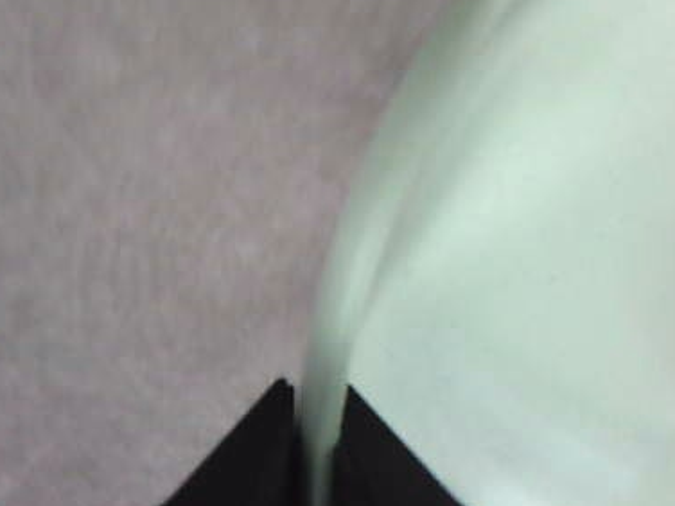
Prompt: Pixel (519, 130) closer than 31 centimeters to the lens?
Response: yep

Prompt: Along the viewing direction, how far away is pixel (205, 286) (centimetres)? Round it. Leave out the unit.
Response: 28

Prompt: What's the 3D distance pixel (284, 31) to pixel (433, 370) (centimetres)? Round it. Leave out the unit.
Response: 17

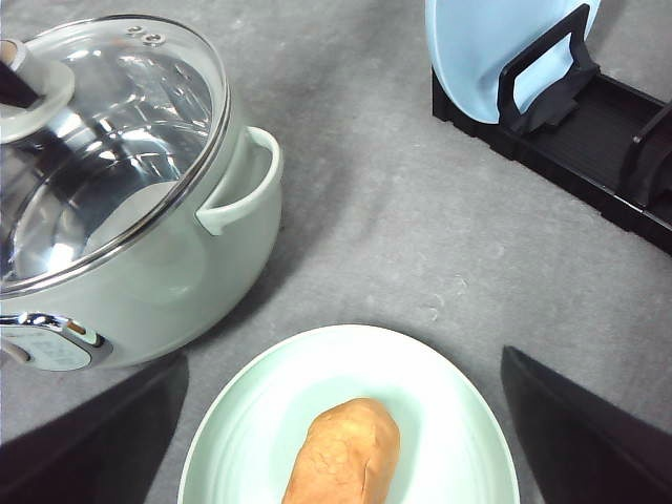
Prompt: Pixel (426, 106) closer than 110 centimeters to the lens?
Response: yep

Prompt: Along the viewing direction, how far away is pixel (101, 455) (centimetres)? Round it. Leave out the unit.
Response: 9

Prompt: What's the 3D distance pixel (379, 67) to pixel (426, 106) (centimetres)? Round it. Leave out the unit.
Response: 8

